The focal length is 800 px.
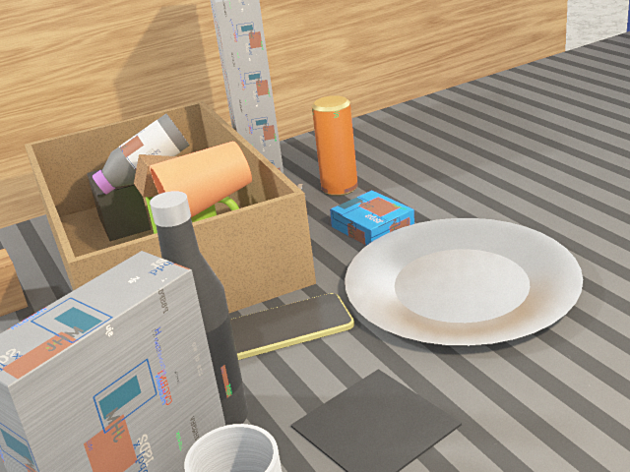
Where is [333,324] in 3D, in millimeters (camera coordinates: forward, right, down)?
(852, 20, 95)

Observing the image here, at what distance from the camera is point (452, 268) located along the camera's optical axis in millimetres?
930

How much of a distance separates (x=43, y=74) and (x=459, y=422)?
932mm

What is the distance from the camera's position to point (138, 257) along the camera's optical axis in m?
0.631

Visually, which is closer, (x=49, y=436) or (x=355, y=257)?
(x=49, y=436)

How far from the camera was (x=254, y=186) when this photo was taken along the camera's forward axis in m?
1.037

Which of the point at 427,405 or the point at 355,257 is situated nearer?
the point at 427,405

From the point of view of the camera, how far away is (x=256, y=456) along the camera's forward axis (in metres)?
0.618

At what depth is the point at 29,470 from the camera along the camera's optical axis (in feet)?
1.820

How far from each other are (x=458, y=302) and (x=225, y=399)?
29.1 centimetres

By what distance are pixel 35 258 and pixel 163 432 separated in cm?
53.1

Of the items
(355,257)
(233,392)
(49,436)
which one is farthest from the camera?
(355,257)

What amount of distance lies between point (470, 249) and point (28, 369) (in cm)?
58.6

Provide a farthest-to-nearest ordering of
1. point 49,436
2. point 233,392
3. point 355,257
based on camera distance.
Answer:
point 355,257
point 233,392
point 49,436

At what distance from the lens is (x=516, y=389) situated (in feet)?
2.439

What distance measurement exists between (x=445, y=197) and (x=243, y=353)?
41.1 centimetres

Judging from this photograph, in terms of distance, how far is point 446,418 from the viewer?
0.717 meters

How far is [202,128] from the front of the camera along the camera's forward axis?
1.203 metres

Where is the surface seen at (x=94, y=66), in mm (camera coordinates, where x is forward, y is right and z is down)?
(1344, -370, -285)

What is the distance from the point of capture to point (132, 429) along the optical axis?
0.598 meters

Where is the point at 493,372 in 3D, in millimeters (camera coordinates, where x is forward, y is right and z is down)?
(769, 173, 132)

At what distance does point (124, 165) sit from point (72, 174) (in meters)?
0.167
